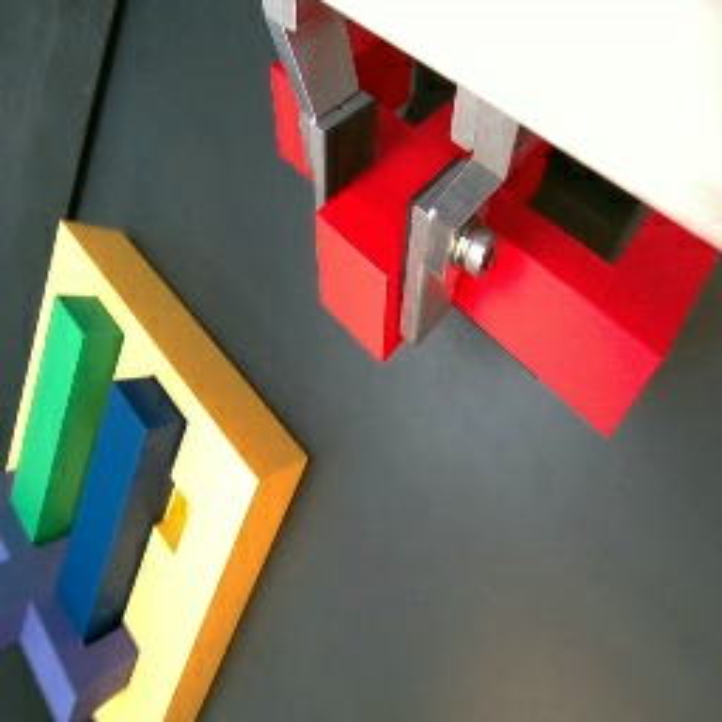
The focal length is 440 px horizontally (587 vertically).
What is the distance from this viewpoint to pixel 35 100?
1.204ft

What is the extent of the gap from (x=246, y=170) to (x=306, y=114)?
7.39 inches

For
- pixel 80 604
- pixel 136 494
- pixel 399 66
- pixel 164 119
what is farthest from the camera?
pixel 164 119

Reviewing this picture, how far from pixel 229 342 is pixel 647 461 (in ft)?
0.86

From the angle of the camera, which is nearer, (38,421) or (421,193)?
(421,193)

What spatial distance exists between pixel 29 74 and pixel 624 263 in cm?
44.3

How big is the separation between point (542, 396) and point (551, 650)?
100 millimetres

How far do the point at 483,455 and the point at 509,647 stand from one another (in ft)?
0.26

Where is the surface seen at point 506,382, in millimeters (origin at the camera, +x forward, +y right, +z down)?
(234, 82, 7)

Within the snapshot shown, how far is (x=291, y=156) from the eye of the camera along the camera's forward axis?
20.0cm

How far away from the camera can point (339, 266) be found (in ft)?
0.48

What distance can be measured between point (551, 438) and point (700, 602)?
0.265 ft

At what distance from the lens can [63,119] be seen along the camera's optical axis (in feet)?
1.24

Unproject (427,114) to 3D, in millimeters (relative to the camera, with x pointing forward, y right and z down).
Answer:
(242, 41, -103)

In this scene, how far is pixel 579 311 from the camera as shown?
131mm

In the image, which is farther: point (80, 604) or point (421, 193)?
point (80, 604)

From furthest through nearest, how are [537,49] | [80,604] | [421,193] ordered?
[80,604]
[421,193]
[537,49]

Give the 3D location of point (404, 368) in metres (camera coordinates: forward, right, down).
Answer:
(0.261, 0.031, 0.002)

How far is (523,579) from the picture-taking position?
0.769ft

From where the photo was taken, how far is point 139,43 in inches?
14.15

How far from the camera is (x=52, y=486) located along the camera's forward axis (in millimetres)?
311

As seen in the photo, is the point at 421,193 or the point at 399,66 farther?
the point at 399,66

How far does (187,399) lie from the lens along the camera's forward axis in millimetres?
273
